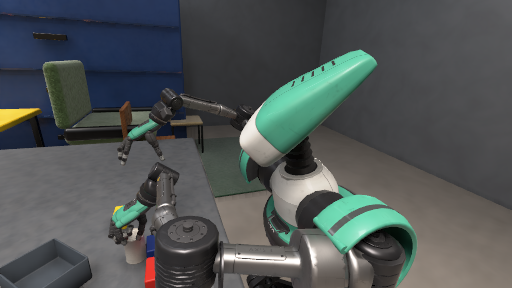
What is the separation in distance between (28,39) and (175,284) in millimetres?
3589

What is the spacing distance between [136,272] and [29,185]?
877mm

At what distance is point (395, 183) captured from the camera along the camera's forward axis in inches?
116.93

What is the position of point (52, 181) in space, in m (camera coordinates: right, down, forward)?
(-1.023, 0.189, 1.214)

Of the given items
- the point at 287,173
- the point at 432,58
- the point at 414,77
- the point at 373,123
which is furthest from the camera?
the point at 373,123

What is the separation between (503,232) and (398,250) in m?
2.759

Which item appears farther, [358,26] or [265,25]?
[265,25]

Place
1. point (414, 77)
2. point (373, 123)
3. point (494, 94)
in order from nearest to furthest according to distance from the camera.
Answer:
point (494, 94), point (414, 77), point (373, 123)

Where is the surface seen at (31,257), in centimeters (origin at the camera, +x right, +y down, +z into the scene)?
(-65.0, 32.8, 69.9)

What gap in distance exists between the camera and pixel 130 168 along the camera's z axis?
4.552 feet

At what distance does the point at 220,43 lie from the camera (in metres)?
4.632

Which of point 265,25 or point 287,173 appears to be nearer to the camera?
point 287,173

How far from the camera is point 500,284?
5.373 ft

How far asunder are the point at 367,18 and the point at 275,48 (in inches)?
69.14

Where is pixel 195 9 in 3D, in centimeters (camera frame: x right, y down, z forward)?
(-107.9, -239.9, 430.8)

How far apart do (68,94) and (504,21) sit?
4.301 m

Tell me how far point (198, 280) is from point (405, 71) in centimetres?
407.9

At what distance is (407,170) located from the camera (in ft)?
11.000

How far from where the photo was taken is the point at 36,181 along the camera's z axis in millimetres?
1208

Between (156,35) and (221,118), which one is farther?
(221,118)

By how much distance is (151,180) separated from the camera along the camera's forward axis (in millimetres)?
635

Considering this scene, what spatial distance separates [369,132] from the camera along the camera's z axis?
13.873ft

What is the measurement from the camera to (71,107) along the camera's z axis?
222.9 centimetres
